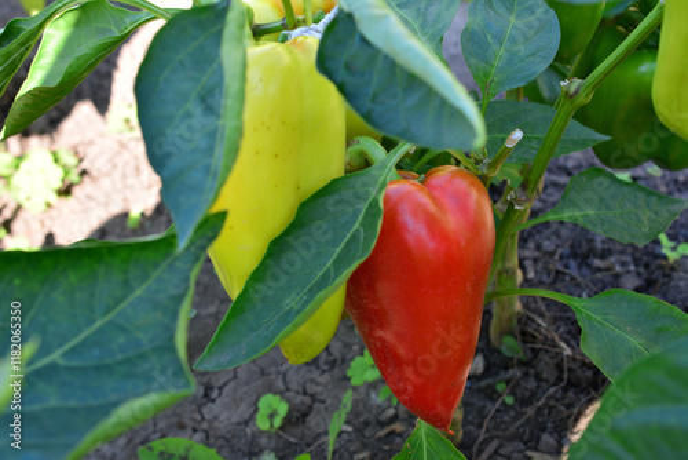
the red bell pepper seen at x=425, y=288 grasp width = 5.5 cm
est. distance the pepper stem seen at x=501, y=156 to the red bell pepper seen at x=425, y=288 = 6.7 cm
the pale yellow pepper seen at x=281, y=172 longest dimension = 12.2 cm
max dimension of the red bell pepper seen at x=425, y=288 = 9.9 cm
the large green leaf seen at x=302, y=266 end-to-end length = 10.5 cm
